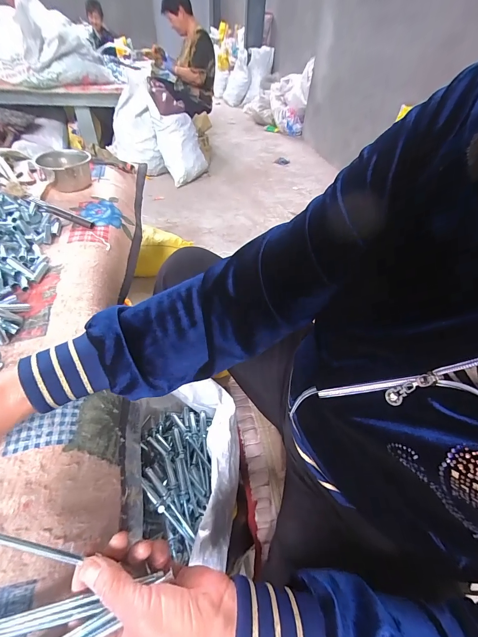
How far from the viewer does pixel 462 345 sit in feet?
0.593

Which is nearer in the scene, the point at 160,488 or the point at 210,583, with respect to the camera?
the point at 210,583

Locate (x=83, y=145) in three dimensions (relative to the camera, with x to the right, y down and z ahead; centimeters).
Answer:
(-111.4, -124.0, 205.4)

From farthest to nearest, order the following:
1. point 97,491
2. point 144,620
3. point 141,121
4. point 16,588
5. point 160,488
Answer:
point 141,121 → point 160,488 → point 97,491 → point 16,588 → point 144,620

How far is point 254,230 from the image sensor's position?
1780 mm

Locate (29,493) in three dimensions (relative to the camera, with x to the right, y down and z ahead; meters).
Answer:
(-0.189, 0.159, 0.259)

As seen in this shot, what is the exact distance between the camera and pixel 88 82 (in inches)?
75.58

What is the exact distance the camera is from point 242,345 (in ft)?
1.044

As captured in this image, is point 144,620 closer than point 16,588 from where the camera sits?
Yes

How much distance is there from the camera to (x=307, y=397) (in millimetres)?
342

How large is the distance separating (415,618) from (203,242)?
1.510 meters

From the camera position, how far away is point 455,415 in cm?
18.8

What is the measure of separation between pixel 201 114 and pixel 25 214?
2.372m

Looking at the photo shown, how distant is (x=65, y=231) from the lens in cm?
57.2

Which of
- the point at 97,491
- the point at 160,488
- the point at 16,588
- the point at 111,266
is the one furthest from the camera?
the point at 111,266

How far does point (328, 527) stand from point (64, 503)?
271 mm

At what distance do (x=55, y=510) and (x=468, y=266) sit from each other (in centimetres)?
37.5

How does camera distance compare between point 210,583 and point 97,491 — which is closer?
point 210,583

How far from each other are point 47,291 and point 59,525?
0.326 metres

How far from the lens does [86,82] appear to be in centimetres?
191.0

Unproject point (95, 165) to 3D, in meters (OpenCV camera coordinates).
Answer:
(-0.406, -0.433, 0.808)

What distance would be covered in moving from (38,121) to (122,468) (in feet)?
7.862

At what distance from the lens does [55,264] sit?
49.1 cm
